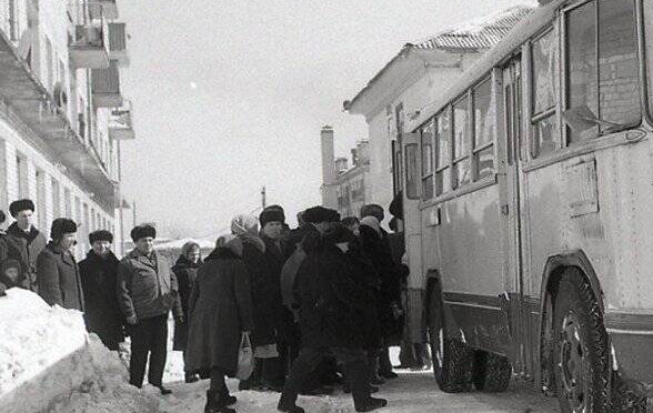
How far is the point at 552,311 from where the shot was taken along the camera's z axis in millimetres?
7093

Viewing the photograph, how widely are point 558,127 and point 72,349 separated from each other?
13.8ft

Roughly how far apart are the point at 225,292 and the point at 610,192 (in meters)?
4.47

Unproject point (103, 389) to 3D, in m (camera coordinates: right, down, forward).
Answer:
(-1.87, 1.54, 9.36)

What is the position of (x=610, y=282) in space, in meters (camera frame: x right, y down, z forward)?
(1.53, 0.41, 5.89)

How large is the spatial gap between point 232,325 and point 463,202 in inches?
91.1

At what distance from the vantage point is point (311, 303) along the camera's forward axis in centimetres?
943

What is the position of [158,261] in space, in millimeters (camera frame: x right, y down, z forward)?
(-1734, 567, 11439)

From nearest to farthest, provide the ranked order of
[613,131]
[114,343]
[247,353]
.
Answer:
[613,131]
[247,353]
[114,343]

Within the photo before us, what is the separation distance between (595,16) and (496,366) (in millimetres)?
4978

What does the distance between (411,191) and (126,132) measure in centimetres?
3851

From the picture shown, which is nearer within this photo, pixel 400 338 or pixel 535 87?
pixel 535 87

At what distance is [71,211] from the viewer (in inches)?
1143

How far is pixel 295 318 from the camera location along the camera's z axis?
11.2 meters

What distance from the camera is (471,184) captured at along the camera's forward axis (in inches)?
372

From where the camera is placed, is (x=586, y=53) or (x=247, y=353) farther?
(x=247, y=353)

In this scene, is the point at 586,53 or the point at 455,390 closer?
the point at 586,53

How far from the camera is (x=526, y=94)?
7.69 metres

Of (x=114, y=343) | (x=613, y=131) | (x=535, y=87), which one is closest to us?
(x=613, y=131)

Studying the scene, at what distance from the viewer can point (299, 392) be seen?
33.8 ft

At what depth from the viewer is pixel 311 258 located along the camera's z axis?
9.50 metres

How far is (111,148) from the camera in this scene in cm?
5101

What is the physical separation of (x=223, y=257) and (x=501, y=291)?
260cm
